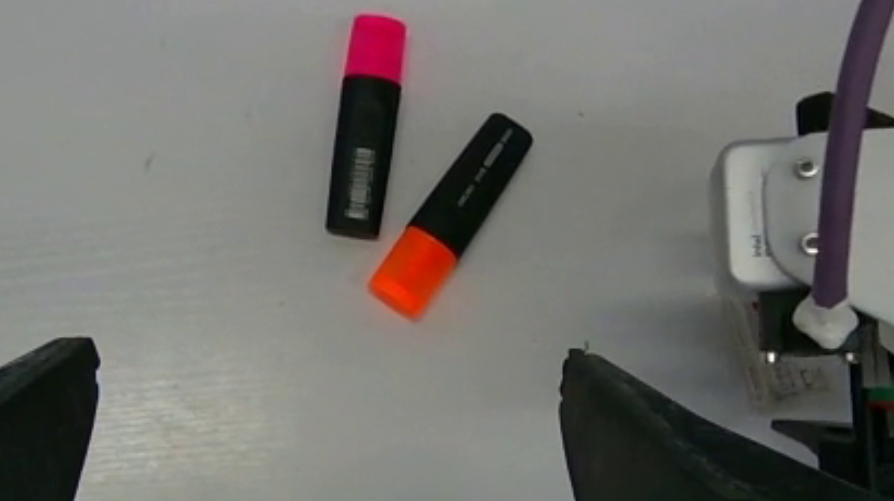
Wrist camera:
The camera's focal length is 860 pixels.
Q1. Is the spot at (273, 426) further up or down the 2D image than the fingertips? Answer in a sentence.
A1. In the 2D image, the spot at (273, 426) appears further down.

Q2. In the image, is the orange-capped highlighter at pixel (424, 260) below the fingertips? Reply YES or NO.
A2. NO.

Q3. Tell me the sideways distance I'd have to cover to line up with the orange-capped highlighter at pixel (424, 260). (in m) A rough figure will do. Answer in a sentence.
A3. To line the gripper up with the orange-capped highlighter at pixel (424, 260), it needs to move 0.03 m right.

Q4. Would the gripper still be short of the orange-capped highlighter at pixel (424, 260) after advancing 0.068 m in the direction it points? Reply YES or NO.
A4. YES

